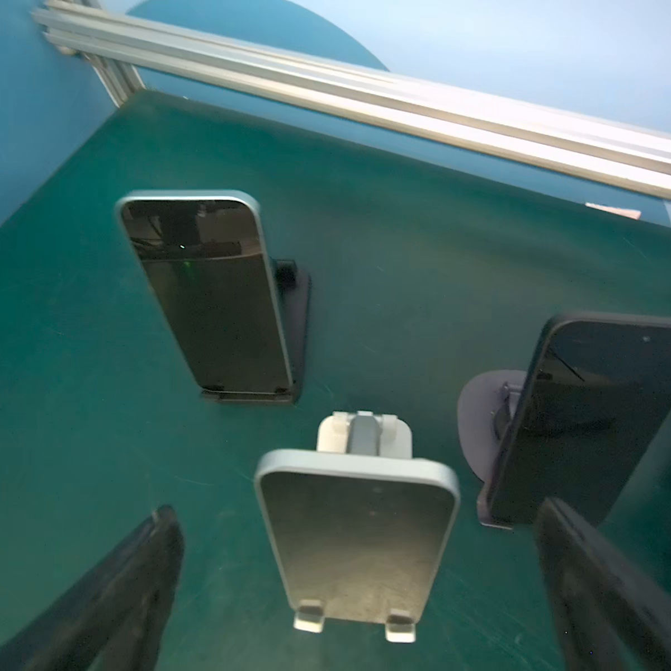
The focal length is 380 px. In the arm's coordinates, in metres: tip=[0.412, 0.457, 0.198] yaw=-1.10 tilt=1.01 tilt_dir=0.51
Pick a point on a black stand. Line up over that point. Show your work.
Black stand: at (297, 325)
Going straight down, the gripper lands at: (356, 533)
Offset right in the image ~ -0.050 m
Offset up in the image ~ 0.144 m
Image right, in the arm's axes = (cos(yaw), sin(yaw)) = (cos(-1.10), sin(-1.10)) = (0.454, -0.891)
Image up, in the arm's axes = (-sin(yaw), cos(yaw)) = (0.891, 0.454)
Move = offset right * image right + offset up * image up = -0.050 * (0.454, -0.891) + 0.144 * (0.891, 0.454) = (0.106, 0.110) m
Goal = tip + move = (0.412, 0.457) + (0.106, 0.110) = (0.518, 0.567) m
Distance to move = sqrt(0.106**2 + 0.110**2) = 0.153 m
Lined up before the move (within 0.02 m)? 0.153 >= 0.02, so no
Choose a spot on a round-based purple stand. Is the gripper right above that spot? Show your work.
Round-based purple stand: at (480, 424)
Going straight down, the gripper lands at: (356, 533)
Offset right in the image ~ 0.088 m
Offset up in the image ~ 0.069 m
Image right, in the arm's axes = (cos(yaw), sin(yaw)) = (cos(-1.10), sin(-1.10)) = (0.454, -0.891)
Image up, in the arm's axes = (-sin(yaw), cos(yaw)) = (0.891, 0.454)
Move = offset right * image right + offset up * image up = 0.088 * (0.454, -0.891) + 0.069 * (0.891, 0.454) = (0.101, -0.047) m
Goal = tip + move = (0.412, 0.457) + (0.101, -0.047) = (0.513, 0.410) m
Distance to move = sqrt(0.101**2 + (-0.047)**2) = 0.111 m
Lined up (within 0.02 m)? 0.111 >= 0.02, so no
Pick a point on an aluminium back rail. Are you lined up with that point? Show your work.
Aluminium back rail: at (451, 112)
Going straight down, the gripper lands at: (356, 533)
Offset right in the image ~ 0.080 m
Offset up in the image ~ 0.281 m
Image right, in the arm's axes = (cos(yaw), sin(yaw)) = (cos(-1.10), sin(-1.10)) = (0.454, -0.891)
Image up, in the arm's axes = (-sin(yaw), cos(yaw)) = (0.891, 0.454)
Move = offset right * image right + offset up * image up = 0.080 * (0.454, -0.891) + 0.281 * (0.891, 0.454) = (0.287, 0.056) m
Goal = tip + move = (0.412, 0.457) + (0.287, 0.056) = (0.699, 0.513) m
Distance to move = sqrt(0.287**2 + 0.056**2) = 0.292 m
Lined up (within 0.02 m)? 0.292 >= 0.02, so no
